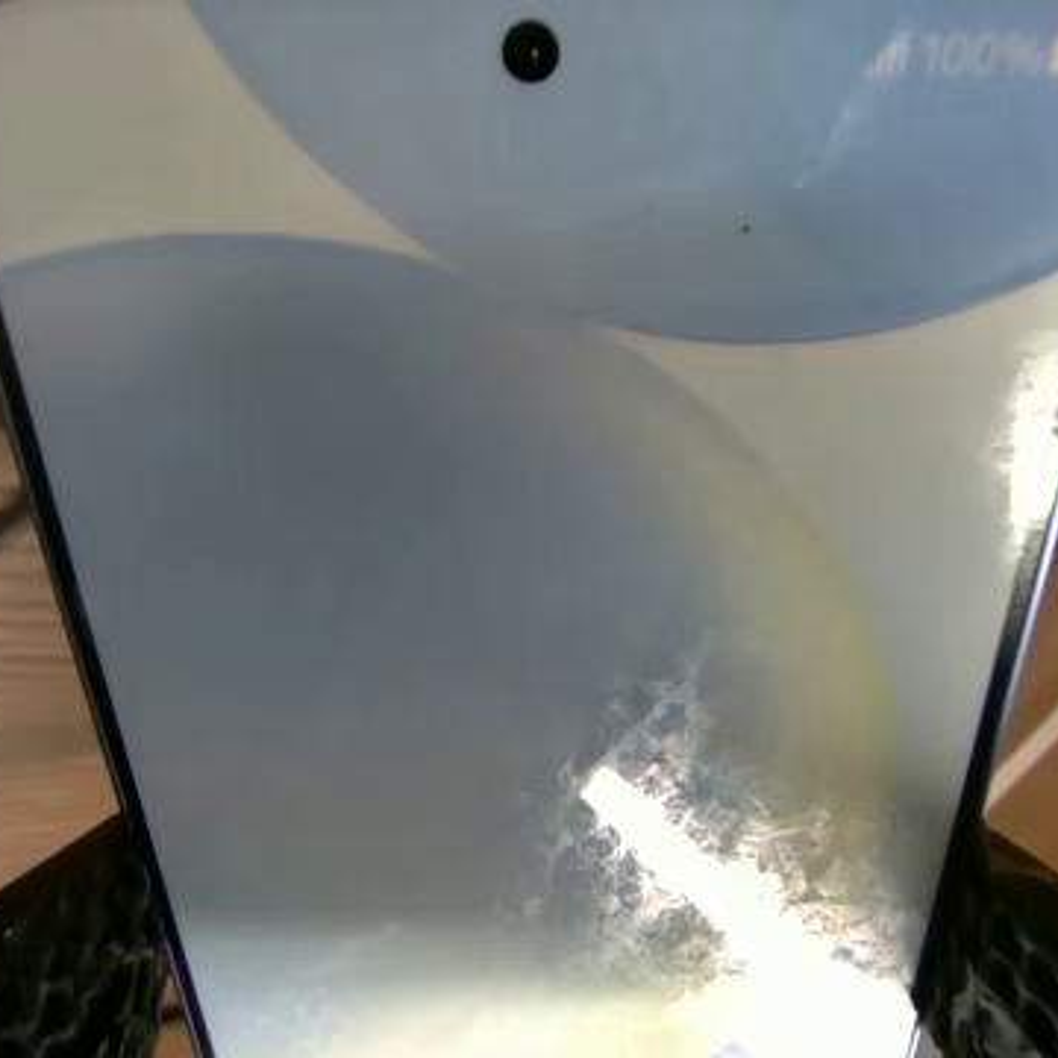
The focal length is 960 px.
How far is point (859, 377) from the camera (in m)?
0.063
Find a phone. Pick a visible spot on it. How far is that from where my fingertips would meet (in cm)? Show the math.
Where the fingertips would meet: at (560, 868), depth ≈ 9.5 cm
Phone: at (551, 318), depth ≈ 6.3 cm
Ahead = object depth - fingertip depth = 6.3 - 9.5 = -3.2 cm
Right of the fingertips ≈ 0.0 cm
Down from the fingertips ≈ -4.8 cm
Total distance = sqrt(ahead^2 + right^2 + down^2) = sqrt((-3.2)^2 + 0.0^2 + (-4.8)^2) = 5.8 cm
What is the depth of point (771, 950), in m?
0.087
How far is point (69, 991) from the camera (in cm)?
7.3
